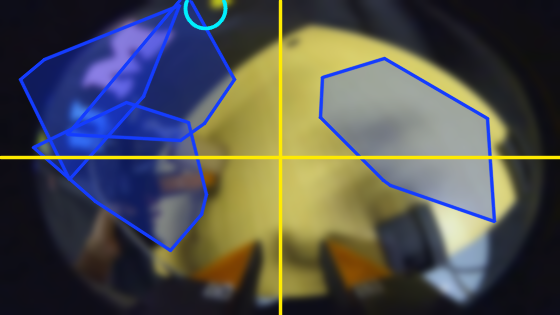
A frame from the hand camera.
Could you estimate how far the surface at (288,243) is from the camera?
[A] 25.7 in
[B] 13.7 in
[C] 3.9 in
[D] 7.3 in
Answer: [D] 7.3 in
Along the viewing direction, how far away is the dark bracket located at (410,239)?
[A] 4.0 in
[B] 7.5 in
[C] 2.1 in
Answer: [A] 4.0 in
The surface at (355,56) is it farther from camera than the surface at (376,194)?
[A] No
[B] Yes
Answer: [B] Yes
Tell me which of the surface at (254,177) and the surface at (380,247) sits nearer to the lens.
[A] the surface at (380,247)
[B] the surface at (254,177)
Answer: [A] the surface at (380,247)
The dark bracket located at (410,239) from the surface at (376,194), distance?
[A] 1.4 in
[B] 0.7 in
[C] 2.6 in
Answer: [C] 2.6 in
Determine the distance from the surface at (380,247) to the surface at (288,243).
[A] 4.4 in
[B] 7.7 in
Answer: [A] 4.4 in
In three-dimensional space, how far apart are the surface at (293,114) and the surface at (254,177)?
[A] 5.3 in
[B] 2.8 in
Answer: [A] 5.3 in
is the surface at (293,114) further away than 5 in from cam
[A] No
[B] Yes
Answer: [B] Yes
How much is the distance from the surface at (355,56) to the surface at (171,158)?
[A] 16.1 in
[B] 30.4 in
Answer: [A] 16.1 in
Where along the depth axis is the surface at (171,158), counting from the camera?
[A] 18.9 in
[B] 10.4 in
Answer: [B] 10.4 in
